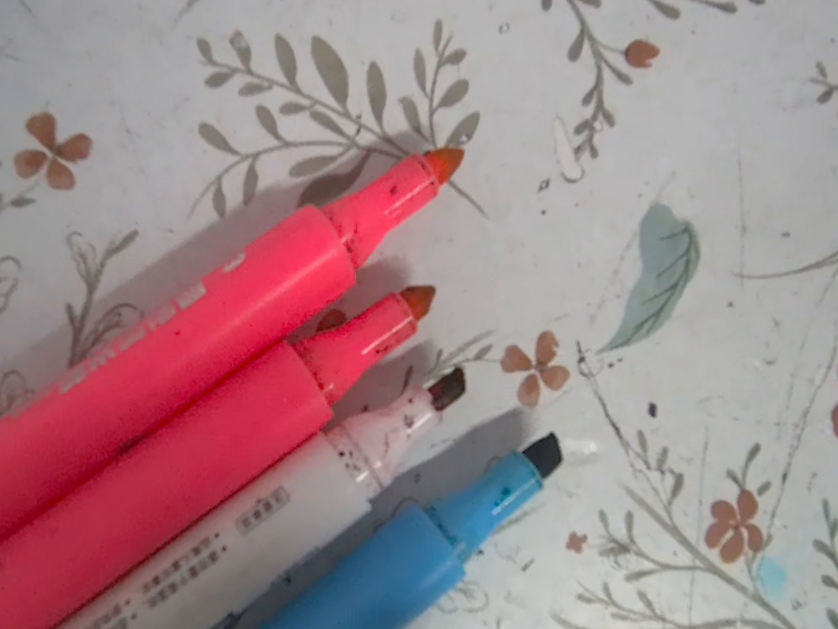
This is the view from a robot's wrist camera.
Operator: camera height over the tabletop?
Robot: It's 12.0cm up.
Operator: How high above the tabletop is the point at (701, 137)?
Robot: It's 0.0cm up.
